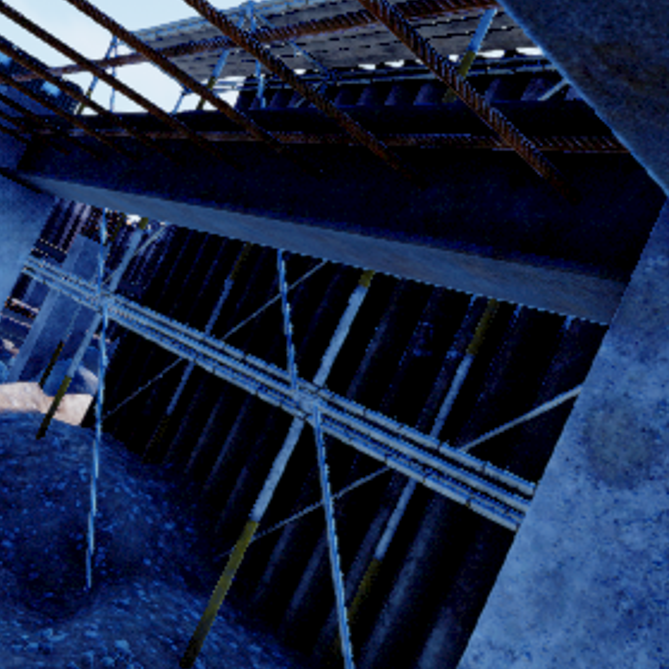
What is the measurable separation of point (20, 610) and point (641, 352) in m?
6.23

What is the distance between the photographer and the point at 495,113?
153cm

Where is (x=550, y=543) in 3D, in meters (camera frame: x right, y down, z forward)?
(0.32, 0.32, 1.24)

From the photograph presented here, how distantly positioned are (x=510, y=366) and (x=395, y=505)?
1604 millimetres

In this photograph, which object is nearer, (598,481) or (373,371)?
(598,481)

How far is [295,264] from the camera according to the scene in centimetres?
944

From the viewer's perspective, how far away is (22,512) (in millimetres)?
7421

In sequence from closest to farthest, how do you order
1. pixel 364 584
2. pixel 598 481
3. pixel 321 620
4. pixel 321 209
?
pixel 598 481
pixel 321 209
pixel 364 584
pixel 321 620

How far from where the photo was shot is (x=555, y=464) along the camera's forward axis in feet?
4.20

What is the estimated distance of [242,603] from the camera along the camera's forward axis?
7.71 m

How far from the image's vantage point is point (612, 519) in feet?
3.90

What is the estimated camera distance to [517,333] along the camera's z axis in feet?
22.6

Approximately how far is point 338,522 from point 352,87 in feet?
18.6

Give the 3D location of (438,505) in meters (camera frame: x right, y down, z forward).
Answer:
(0.84, 1.45, 6.75)

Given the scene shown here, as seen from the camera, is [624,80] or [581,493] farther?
[581,493]

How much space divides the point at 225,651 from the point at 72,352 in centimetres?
2155

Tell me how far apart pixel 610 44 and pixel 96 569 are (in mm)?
7268

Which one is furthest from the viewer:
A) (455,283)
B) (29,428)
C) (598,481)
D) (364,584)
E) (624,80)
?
(29,428)

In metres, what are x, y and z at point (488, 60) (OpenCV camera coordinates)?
(1.56, -2.87, 8.20)

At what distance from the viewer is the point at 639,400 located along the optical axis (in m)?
1.23

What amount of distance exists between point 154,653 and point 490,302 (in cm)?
404

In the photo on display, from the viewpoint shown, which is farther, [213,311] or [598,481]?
[213,311]

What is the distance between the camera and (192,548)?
8.11 meters
